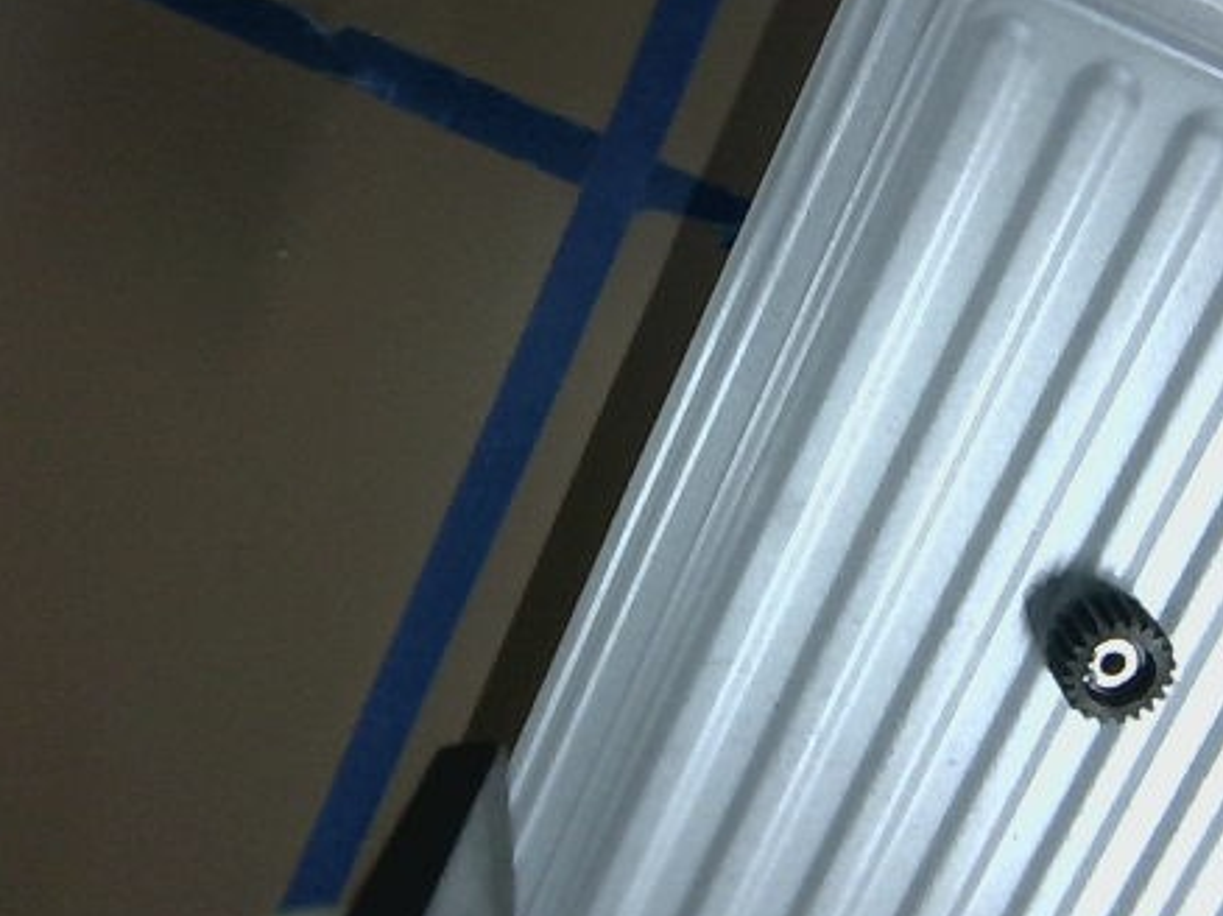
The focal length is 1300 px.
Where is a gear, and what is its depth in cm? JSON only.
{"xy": [1109, 654], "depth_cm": 23.8}
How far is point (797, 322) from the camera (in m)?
0.229
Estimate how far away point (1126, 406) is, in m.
0.236
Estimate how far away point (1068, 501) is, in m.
0.239
